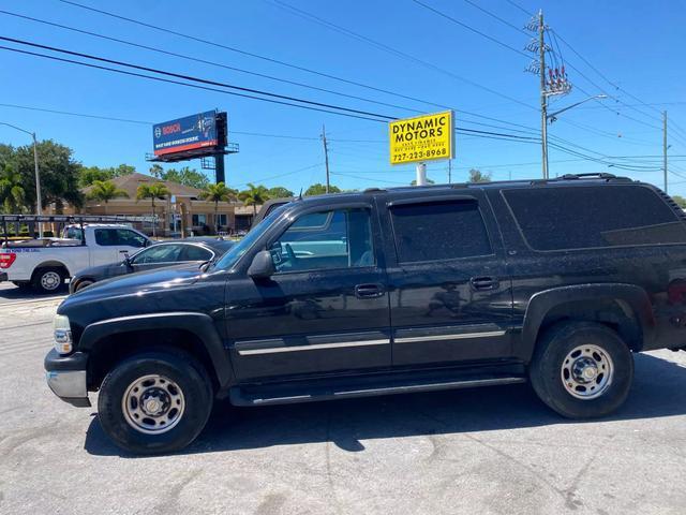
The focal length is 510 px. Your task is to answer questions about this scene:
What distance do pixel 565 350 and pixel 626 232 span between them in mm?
1148

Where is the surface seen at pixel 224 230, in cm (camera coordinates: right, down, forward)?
(-1464, -338, 6322)

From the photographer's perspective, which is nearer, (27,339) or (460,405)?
(460,405)

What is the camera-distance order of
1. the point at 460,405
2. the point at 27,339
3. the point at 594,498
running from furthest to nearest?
the point at 27,339 > the point at 460,405 > the point at 594,498

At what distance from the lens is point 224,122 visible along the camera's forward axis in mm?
66438

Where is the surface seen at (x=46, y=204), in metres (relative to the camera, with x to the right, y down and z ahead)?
(-26.12, -4.68, 45.06)

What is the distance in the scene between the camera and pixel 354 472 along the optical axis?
350 centimetres

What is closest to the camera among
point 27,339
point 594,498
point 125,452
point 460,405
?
point 594,498

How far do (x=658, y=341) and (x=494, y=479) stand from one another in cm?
209

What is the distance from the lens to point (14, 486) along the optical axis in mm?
3439

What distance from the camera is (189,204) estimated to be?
58688 millimetres

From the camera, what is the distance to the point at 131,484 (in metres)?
3.44

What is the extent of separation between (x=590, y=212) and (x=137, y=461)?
4.14 metres

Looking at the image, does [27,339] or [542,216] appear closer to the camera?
[542,216]

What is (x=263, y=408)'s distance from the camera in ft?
15.8

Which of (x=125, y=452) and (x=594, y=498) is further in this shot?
(x=125, y=452)

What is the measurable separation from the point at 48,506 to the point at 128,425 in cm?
75

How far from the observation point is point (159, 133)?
71.9 meters

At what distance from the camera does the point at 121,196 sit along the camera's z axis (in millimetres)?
54656

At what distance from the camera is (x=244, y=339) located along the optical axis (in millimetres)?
3854

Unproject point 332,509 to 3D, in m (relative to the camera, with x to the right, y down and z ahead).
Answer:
(-0.06, 1.51, 3.06)

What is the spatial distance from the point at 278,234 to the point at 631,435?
10.4ft

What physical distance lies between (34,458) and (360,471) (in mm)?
2477
